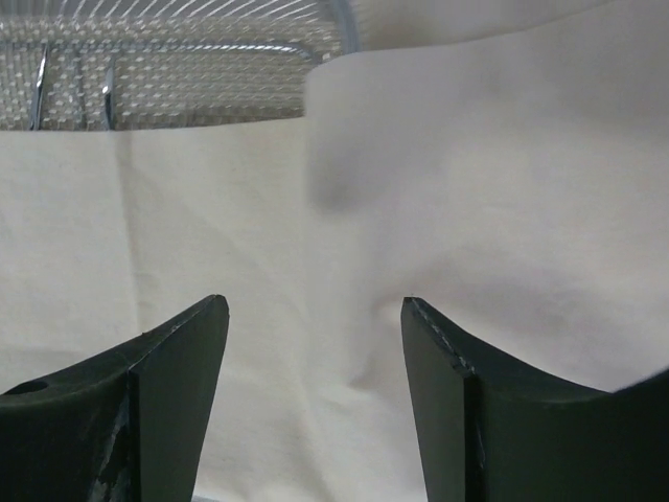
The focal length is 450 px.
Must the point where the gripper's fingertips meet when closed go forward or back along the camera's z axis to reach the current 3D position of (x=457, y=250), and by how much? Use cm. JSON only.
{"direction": "forward", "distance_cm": 11.0}

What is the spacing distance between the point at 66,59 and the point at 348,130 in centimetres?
17.4

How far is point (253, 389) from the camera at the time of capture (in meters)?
0.308

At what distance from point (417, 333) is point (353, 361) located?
0.174m

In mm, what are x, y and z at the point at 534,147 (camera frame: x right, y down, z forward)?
(105, -54, 238)

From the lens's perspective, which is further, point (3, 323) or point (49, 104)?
point (3, 323)

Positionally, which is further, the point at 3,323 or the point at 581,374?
the point at 3,323

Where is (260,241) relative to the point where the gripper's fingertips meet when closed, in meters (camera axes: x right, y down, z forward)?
(-0.039, -0.024, 0.127)

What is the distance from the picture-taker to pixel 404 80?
239 millimetres

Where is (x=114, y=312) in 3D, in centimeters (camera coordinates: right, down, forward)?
(-15.1, 4.2, 30.8)

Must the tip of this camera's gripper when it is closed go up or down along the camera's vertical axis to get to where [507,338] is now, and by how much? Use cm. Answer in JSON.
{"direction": "down", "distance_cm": 3.4}

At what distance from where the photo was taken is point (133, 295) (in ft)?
0.991

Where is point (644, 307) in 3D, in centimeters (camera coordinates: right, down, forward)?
(17.2, 3.2, 25.1)

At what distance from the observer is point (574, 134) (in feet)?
0.764

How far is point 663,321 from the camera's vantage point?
0.825 feet

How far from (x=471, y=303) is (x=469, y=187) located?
0.224 ft

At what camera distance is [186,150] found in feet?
0.878

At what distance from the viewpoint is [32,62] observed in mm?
269

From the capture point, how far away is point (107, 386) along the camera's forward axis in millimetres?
74

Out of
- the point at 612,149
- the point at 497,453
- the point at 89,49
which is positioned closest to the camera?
the point at 497,453

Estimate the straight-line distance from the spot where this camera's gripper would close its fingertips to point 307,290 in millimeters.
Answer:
133

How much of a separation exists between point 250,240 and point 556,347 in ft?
0.633

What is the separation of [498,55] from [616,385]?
19.9cm

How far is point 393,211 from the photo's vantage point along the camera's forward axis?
259 mm

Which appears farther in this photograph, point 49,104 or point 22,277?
point 22,277

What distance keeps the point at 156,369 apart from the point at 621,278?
0.250 metres

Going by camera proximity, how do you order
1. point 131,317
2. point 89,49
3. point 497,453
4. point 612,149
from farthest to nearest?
point 131,317 > point 89,49 > point 612,149 > point 497,453
